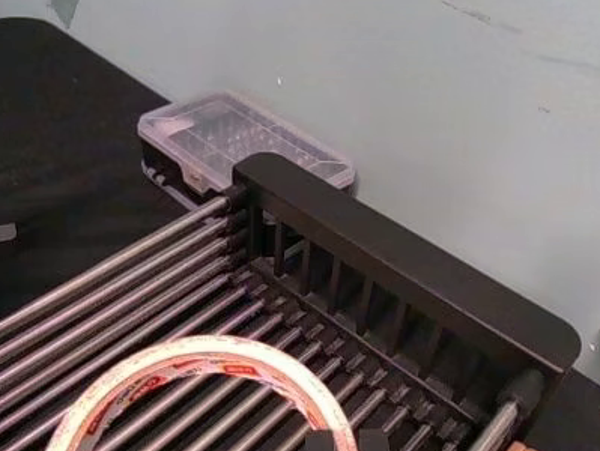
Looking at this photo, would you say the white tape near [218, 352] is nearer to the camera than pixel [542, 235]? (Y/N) Y.
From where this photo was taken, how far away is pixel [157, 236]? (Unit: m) Approximately 0.320 metres.
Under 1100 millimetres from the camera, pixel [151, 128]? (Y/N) Y.
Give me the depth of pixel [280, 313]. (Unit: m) Approximately 0.362 metres.
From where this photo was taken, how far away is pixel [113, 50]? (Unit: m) Approximately 0.640 metres.
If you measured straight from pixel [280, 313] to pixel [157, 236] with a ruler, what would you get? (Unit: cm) Approximately 9.1 centimetres.
